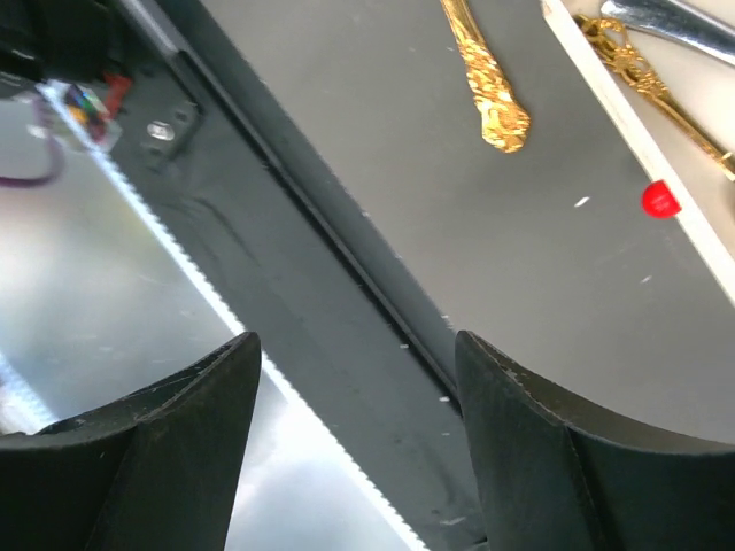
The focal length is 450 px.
**Question:** Please estimate how far the point at (441, 277) lies from the point at (626, 63).
(A) 0.07 meters (B) 0.16 meters
**Answer:** (B)

**Question:** Tell me how far it is between the point at (291, 160) and the point at (403, 278).
(A) 0.05 meters (B) 0.12 meters (C) 0.08 meters (D) 0.03 meters
**Answer:** (B)

**Question:** Please report the distance between the lens and the point at (291, 160).
(A) 1.13 meters (B) 0.61 meters (C) 0.33 meters
**Answer:** (C)

**Question:** Which of the point at (525, 209) or the point at (626, 63) is the shorter distance from the camera?
(A) the point at (626, 63) (B) the point at (525, 209)
**Answer:** (A)

